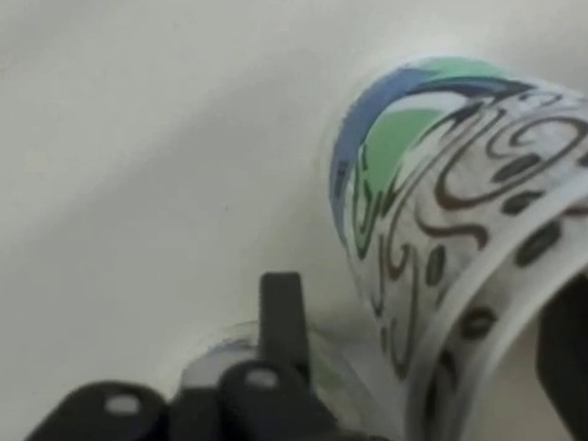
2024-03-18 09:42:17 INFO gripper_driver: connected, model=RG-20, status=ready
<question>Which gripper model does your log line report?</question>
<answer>RG-20</answer>
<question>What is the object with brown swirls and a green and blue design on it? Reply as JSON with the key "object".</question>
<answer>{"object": "cup"}</answer>
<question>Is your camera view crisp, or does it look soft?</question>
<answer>Soft and somewhat blurry</answer>
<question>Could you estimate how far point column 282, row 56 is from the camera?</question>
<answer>9.2in</answer>
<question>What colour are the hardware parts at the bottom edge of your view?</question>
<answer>Black</answer>
